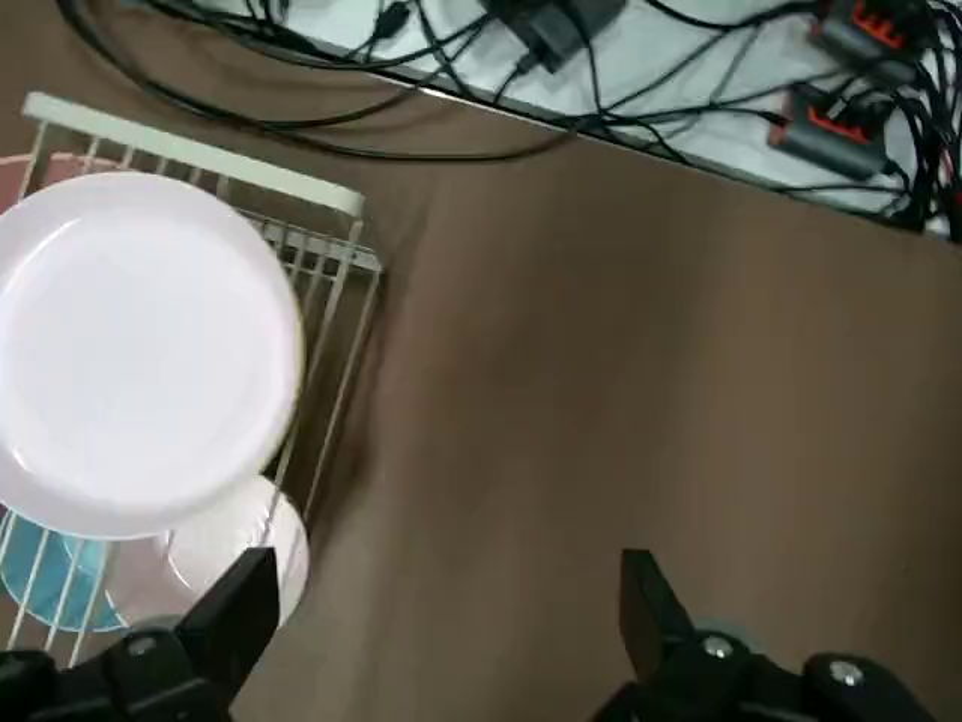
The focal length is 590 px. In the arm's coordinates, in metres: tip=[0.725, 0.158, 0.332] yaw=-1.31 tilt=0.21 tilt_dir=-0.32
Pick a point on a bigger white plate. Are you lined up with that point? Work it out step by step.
Bigger white plate: at (145, 354)
Where the gripper would land: (433, 450)
Offset right in the image ≈ -0.152 m
Offset up in the image ≈ 0.066 m
Image right, in the arm's axes = (cos(yaw), sin(yaw)) = (cos(-1.31), sin(-1.31)) = (0.258, -0.966)
Image up, in the arm's axes = (-sin(yaw), cos(yaw)) = (0.966, 0.258)
Move = offset right × image right + offset up × image up = -0.152 × (0.258, -0.966) + 0.066 × (0.966, 0.258) = (0.025, 0.164) m
New position = tip + move = (0.725, 0.158) + (0.025, 0.164) = (0.750, 0.322) m
Length of the move = √(0.025² + 0.164²) = 0.166 m
Lined up (within 0.02 m)? 0.166 ≥ 0.02, so no
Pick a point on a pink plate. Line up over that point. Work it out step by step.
Pink plate: at (218, 554)
Where the gripper would land: (433, 450)
Offset right in the image ≈ -0.146 m
Offset up in the image ≈ -0.061 m
Image right, in the arm's axes = (cos(yaw), sin(yaw)) = (cos(-1.31), sin(-1.31)) = (0.258, -0.966)
Image up, in the arm's axes = (-sin(yaw), cos(yaw)) = (0.966, 0.258)
Move = offset right × image right + offset up × image up = -0.146 × (0.258, -0.966) + (-0.061) × (0.966, 0.258) = (-0.097, 0.125) m
New position = tip + move = (0.725, 0.158) + (-0.097, 0.125) = (0.628, 0.283) m
Length of the move = √((-0.097)² + 0.125²) = 0.158 m
Lined up already (within 0.02 m)? 0.158 ≥ 0.02, so no
